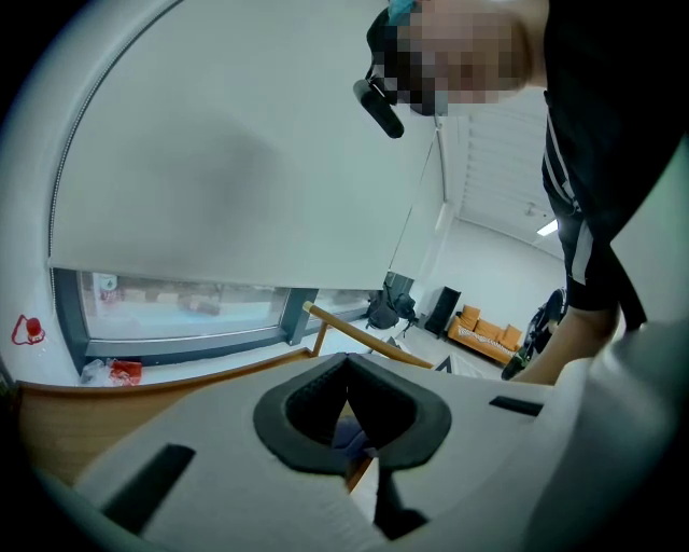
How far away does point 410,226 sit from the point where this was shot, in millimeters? 1549 millimeters.
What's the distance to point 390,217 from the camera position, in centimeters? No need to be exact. 109 centimeters.
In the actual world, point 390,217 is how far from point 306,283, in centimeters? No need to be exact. 78 centimeters.
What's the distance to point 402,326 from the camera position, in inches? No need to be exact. 80 inches.
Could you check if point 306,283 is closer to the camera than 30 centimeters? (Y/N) N.
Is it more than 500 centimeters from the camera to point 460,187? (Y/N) N.
